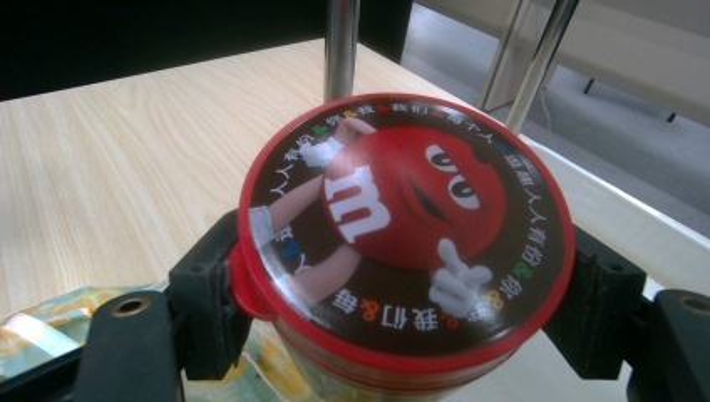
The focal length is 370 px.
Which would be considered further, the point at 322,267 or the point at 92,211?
the point at 92,211

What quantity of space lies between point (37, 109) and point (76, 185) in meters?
0.151

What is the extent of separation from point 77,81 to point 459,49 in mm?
2238

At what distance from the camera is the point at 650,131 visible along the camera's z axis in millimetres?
1893

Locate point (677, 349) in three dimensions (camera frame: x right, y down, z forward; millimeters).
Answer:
(48, 22, 54)

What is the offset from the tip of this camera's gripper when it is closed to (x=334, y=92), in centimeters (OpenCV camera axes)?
(-1.7, -5.1, 3.7)

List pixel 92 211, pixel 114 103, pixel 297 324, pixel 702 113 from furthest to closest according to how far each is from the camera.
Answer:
pixel 702 113 → pixel 114 103 → pixel 92 211 → pixel 297 324

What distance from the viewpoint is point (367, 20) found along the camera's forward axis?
104.4cm

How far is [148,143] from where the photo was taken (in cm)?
36.6

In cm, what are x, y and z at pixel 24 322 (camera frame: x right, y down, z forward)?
(-13.1, 4.8, 14.4)

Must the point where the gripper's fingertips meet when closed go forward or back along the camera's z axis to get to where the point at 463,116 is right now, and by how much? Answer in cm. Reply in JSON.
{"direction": "back", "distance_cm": 2.1}

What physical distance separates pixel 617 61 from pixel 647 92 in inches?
6.25

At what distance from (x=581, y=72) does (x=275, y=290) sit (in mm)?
1767

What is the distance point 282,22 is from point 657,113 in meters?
2.236

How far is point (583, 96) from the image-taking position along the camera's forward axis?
2.124m

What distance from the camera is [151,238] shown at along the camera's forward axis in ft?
0.922

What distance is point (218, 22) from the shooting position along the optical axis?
764 mm

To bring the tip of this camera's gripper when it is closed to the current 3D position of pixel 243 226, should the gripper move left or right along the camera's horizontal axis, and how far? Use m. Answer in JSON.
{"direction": "left", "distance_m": 0.030}

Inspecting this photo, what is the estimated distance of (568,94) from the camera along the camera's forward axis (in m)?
2.120

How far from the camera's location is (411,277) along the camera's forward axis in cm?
6.5

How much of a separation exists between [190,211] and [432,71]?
6.714 feet

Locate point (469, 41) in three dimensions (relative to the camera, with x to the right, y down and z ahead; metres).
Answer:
(0.801, -1.110, 2.516)

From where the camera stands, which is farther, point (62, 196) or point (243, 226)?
point (62, 196)

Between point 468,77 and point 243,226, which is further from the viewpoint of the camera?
point 468,77

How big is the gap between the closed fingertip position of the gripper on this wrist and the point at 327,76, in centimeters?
6.9

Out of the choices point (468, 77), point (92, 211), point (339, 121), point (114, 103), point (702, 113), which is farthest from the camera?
point (468, 77)

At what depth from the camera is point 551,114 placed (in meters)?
1.931
